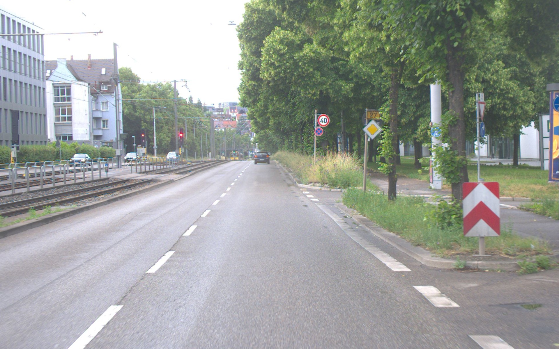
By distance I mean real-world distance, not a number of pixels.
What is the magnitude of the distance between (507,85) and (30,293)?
4224 cm

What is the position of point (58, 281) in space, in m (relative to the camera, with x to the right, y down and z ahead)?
(-2.59, 1.31, 11.82)

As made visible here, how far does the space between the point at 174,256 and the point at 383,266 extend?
3.11m

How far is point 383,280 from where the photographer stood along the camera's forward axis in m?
11.9

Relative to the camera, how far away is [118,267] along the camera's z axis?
1302 cm

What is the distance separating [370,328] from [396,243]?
8.26 metres

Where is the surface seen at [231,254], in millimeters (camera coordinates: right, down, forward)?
(-704, 1247, 15015)

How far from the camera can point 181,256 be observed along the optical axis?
14.5m

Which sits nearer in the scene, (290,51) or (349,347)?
(349,347)

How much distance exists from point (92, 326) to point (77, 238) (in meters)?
8.98

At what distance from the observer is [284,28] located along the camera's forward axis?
165 feet

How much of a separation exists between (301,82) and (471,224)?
39.0m

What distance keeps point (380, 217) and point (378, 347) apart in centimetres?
1414

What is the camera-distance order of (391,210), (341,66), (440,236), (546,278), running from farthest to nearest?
(341,66), (391,210), (440,236), (546,278)

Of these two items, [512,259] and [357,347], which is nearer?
[357,347]

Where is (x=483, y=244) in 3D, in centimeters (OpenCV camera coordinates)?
(289, 103, 1399)

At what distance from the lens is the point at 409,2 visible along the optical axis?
16.3m

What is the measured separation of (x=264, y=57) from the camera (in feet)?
179

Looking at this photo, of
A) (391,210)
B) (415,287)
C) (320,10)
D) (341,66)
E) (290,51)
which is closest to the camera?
(415,287)

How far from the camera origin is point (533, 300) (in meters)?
10.2

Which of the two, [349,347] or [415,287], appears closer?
[349,347]

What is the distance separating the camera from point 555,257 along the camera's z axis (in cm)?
1322

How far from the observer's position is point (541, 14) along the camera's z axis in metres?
20.1
